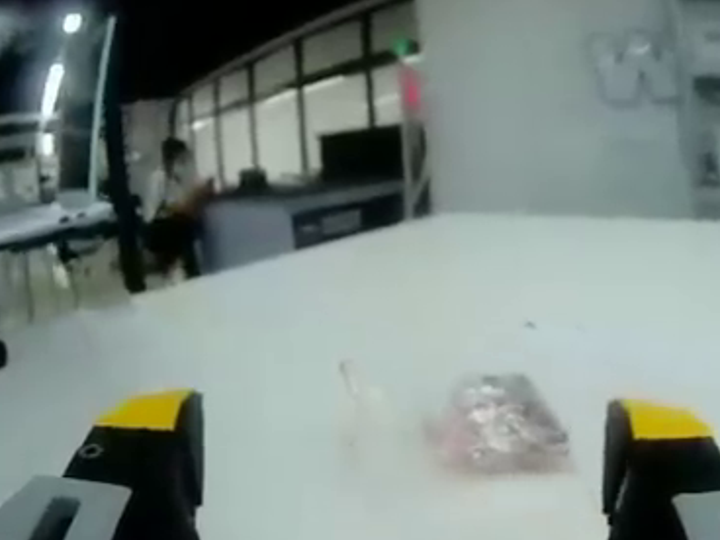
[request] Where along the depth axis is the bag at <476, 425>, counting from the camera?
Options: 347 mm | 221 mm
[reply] 221 mm
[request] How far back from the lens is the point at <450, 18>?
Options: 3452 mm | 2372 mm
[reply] 2372 mm
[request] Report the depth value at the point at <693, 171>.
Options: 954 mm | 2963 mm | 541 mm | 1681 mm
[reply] 1681 mm
